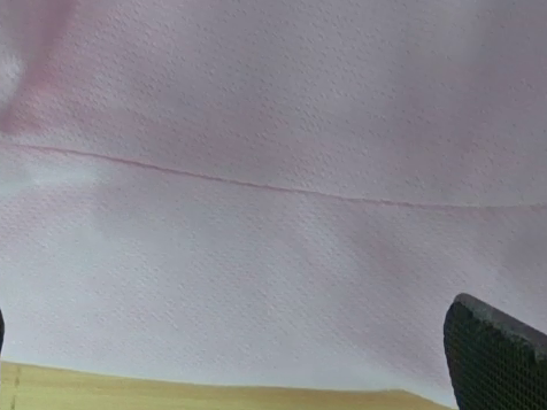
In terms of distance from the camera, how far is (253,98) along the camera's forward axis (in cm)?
18.1

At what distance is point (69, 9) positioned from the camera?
0.580 feet

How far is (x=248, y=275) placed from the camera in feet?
0.674

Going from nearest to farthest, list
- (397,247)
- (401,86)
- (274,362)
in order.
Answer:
(401,86) < (397,247) < (274,362)

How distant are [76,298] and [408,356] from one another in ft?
0.322

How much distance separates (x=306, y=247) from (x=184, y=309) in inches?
1.67

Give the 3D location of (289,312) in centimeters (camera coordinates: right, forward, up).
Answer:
(0.4, 20.9, -3.1)

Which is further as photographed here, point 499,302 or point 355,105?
point 499,302

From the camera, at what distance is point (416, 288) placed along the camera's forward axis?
0.655ft

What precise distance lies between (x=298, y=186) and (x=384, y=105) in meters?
0.030

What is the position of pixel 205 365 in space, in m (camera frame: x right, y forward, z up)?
(-0.021, 0.223, -0.049)

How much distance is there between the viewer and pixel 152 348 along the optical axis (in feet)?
0.731

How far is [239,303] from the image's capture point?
0.689 feet

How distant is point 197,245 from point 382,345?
0.059 m

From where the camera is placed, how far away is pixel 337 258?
0.199 meters

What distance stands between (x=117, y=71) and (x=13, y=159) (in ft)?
0.135

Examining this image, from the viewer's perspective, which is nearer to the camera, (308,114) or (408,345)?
(308,114)

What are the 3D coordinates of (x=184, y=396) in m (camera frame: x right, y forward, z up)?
(-0.028, 0.230, -0.060)

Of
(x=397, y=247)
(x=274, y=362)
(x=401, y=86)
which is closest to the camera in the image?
(x=401, y=86)

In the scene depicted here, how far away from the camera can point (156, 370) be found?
22.6 cm

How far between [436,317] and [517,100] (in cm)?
6.4

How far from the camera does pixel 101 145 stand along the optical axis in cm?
19.2

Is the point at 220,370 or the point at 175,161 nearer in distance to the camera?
the point at 175,161
